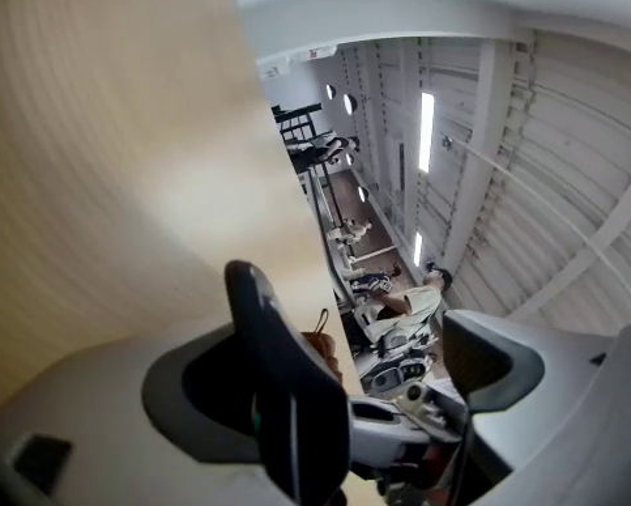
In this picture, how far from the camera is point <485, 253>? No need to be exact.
250 cm from the camera.

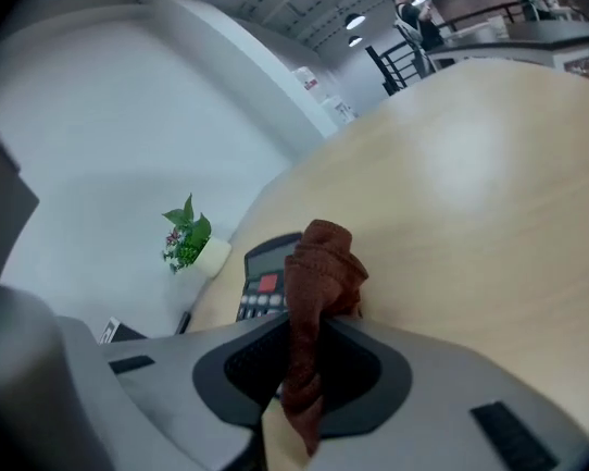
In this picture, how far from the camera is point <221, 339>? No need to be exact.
7 cm from the camera.

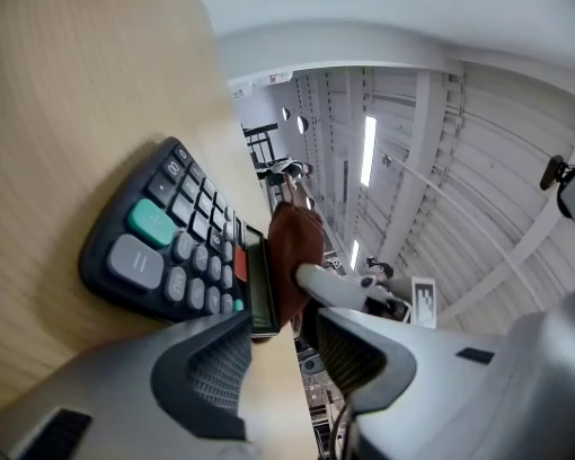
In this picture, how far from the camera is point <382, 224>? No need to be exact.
348 cm from the camera.

